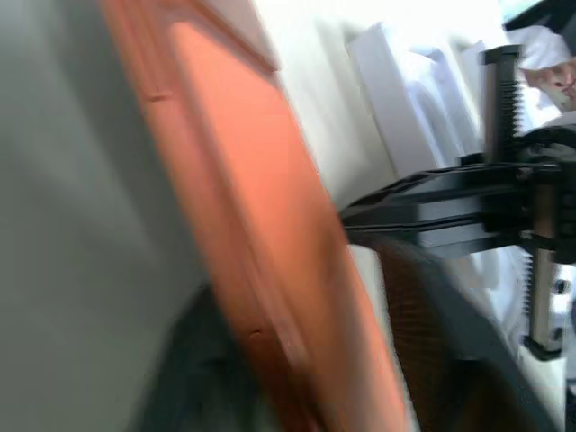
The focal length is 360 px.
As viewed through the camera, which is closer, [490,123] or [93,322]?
[93,322]

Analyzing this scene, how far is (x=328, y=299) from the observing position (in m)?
0.096

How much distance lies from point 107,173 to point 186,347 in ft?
0.143

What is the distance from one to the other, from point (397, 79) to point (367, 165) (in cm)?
5.7

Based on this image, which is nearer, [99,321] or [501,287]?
[99,321]

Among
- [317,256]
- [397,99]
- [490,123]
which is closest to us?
[317,256]

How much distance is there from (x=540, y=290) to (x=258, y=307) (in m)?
0.126

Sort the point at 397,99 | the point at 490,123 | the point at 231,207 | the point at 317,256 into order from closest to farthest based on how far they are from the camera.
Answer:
the point at 231,207
the point at 317,256
the point at 490,123
the point at 397,99

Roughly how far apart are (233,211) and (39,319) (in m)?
0.043

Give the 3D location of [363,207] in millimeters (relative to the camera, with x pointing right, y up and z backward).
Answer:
(27, 3, -127)

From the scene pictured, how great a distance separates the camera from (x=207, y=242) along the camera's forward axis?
6.0 centimetres

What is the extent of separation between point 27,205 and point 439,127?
0.752 ft

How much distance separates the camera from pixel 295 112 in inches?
5.54

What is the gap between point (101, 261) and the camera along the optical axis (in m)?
0.074

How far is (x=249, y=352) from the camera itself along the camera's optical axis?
6.2cm

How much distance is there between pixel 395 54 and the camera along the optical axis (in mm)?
193

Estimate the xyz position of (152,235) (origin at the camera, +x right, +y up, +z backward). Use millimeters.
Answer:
(-31, -4, -81)

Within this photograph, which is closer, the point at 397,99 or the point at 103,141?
the point at 103,141

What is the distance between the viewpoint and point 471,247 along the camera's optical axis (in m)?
0.132

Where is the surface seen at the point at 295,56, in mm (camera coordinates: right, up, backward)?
(3, 70, -154)

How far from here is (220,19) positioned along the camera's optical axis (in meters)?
0.102

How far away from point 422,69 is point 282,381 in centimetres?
24.2

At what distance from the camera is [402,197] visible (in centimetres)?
12.4
